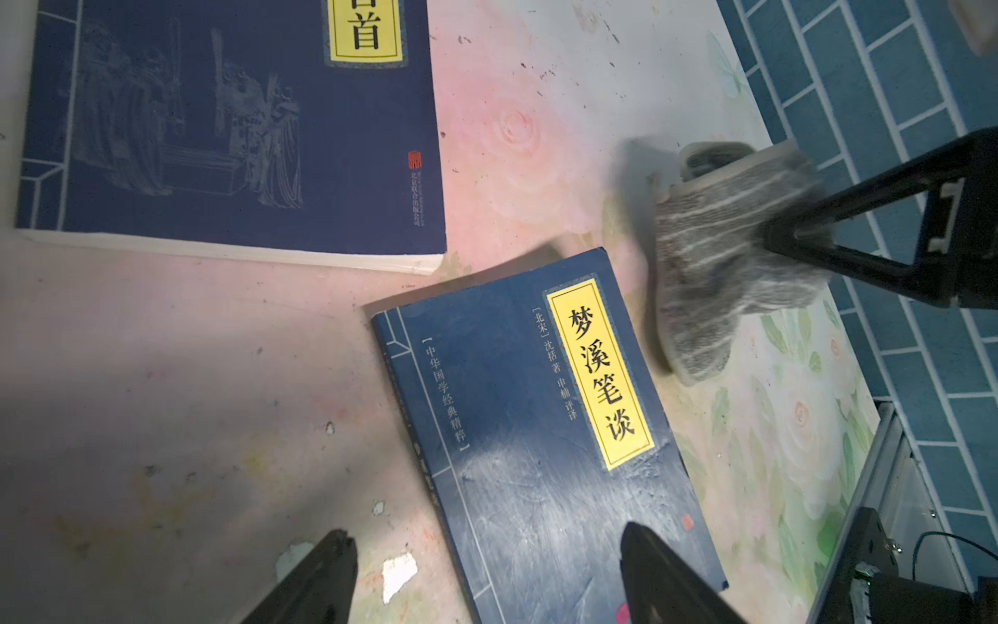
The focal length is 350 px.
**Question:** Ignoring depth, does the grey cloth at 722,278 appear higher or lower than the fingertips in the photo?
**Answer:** Higher.

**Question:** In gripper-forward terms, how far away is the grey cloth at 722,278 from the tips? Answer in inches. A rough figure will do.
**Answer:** About 6 in.

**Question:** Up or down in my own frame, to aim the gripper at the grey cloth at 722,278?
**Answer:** Up.

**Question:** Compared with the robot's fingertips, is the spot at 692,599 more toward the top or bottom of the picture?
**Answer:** Bottom.

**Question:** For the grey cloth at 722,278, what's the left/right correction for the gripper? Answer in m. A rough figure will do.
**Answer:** 0.14 m right.

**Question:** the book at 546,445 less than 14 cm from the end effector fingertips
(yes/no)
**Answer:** Yes.

